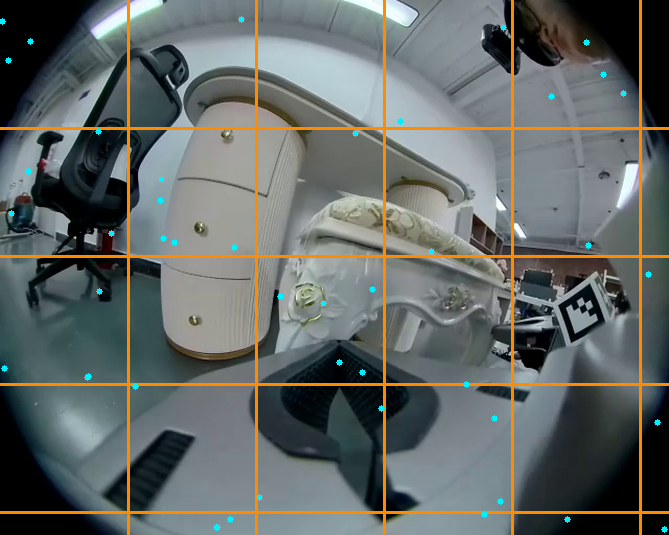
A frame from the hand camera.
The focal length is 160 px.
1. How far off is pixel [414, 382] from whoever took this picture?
2.2 inches
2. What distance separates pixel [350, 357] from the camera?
3.5 inches
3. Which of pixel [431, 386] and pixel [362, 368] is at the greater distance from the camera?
pixel [362, 368]
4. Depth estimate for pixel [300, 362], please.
3.1 inches
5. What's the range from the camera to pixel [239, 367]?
2.8 inches
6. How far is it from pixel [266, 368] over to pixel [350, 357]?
2.0 inches
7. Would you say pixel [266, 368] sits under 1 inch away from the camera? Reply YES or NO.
NO
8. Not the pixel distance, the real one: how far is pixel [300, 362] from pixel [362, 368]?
1.4 inches
